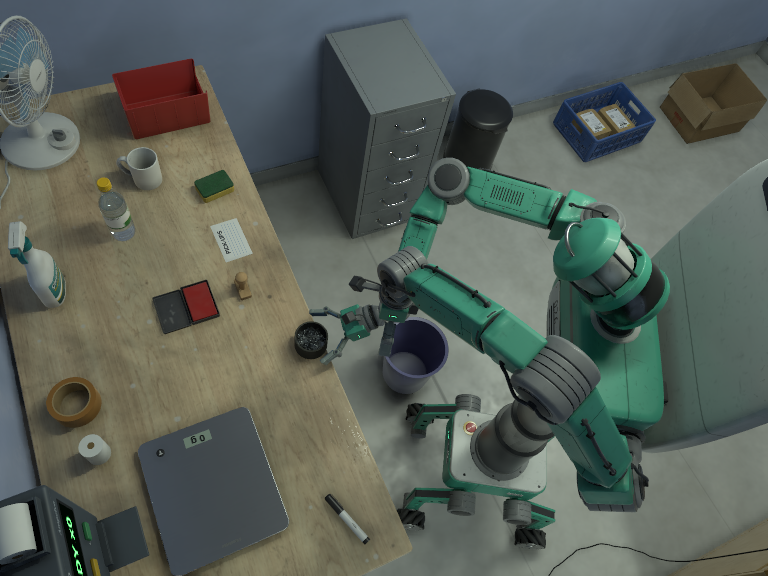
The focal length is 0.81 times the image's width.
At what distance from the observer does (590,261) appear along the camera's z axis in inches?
41.13

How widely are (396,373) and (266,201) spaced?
1.076 meters

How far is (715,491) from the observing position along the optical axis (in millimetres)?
2484

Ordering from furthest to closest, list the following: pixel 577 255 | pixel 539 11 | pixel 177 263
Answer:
pixel 539 11
pixel 177 263
pixel 577 255

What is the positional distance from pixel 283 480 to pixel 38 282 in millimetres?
736

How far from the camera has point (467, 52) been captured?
2.772 m

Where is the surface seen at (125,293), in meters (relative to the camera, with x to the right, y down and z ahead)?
(-0.665, 0.014, 1.621)

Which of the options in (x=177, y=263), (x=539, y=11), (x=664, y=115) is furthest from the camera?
(x=664, y=115)

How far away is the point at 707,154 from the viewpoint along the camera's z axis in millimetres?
3399

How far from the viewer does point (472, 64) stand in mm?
2855

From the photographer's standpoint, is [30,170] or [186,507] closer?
[186,507]

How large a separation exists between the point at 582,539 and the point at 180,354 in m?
1.645

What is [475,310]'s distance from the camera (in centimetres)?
98.2

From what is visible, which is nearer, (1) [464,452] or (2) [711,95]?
(1) [464,452]

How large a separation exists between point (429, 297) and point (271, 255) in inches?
31.34

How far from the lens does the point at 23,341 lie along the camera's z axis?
60.08 inches

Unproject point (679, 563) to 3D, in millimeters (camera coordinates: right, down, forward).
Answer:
(1093, 1019, 2331)

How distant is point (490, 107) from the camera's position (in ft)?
9.226

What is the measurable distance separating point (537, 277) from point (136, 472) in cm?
197.7

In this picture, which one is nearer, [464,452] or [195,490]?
[195,490]

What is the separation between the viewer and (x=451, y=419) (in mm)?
2097

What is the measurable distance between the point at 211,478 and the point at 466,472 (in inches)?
34.96

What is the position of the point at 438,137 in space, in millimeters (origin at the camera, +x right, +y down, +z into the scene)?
(212, -587, 2457)
